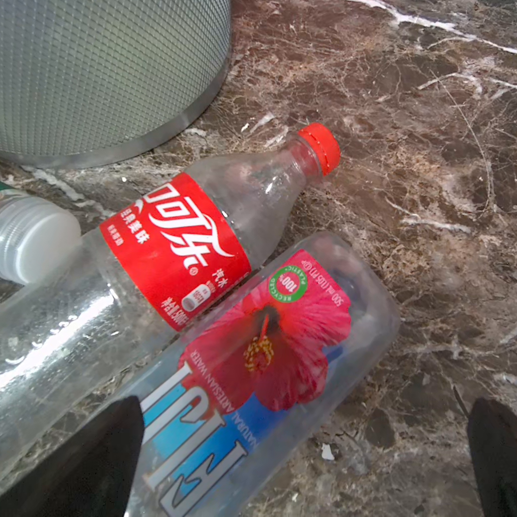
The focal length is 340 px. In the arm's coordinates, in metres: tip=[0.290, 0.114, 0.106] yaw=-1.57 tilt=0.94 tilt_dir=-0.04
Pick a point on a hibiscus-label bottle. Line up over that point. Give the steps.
Hibiscus-label bottle: at (268, 348)
Spot straight below the gripper: (293, 416)
Offset right in the picture ≈ -0.010 m
Offset up in the picture ≈ 0.021 m
Picture right, in the arm's axes = (cos(yaw), sin(yaw)) = (cos(-1.57), sin(-1.57)) = (0.001, -1.000)
Picture up, in the arm's axes = (-sin(yaw), cos(yaw)) = (1.000, 0.001)
Move = offset right × picture right + offset up × picture up = -0.010 × (0.001, -1.000) + 0.021 × (1.000, 0.001) = (0.021, 0.010) m
Target = tip + move = (0.290, 0.114) + (0.021, 0.010) = (0.311, 0.124) m
Length of the move = √(0.021² + 0.010²) = 0.023 m
Lined up before the move (within 0.02 m)? 0.023 ≥ 0.02, so no
